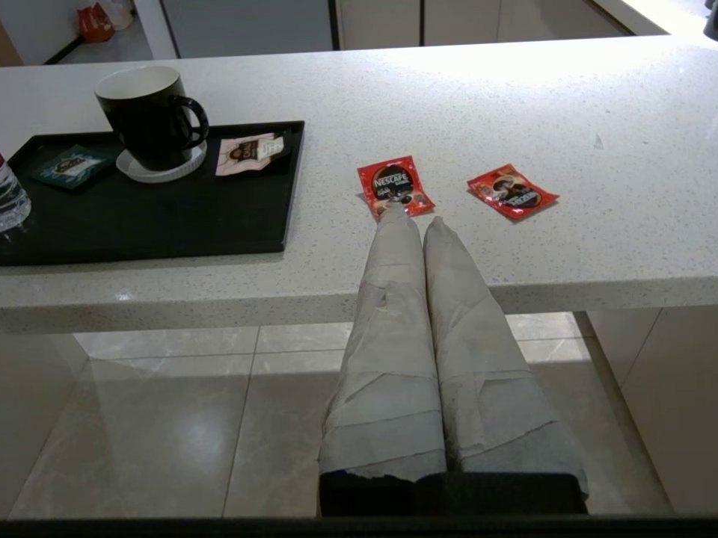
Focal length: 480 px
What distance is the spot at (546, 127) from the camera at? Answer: 0.62m
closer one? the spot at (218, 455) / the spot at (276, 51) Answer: The spot at (218, 455)
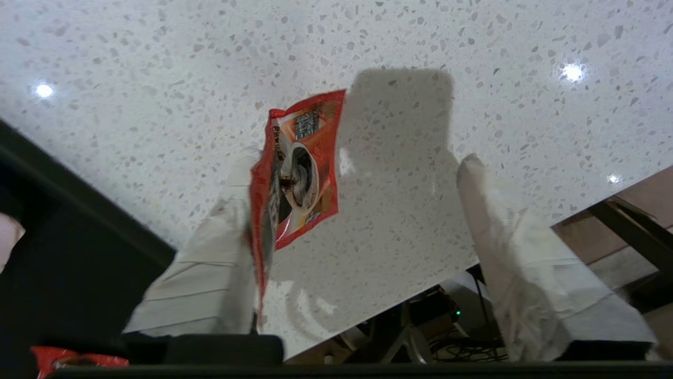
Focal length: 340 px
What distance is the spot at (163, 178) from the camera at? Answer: 0.18m
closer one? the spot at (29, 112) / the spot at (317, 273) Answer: The spot at (29, 112)
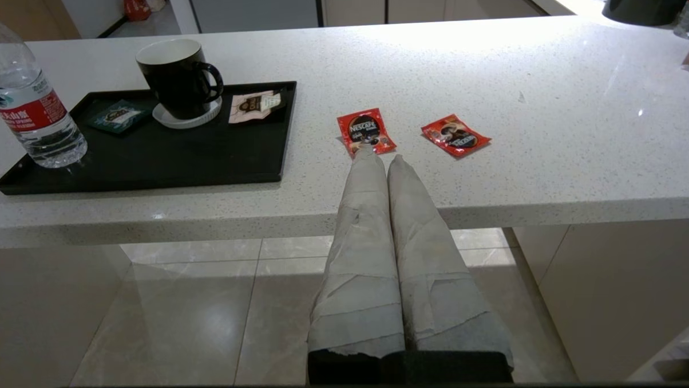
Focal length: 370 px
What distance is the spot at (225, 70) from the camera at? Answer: 0.72m
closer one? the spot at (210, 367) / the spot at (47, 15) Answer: The spot at (210, 367)
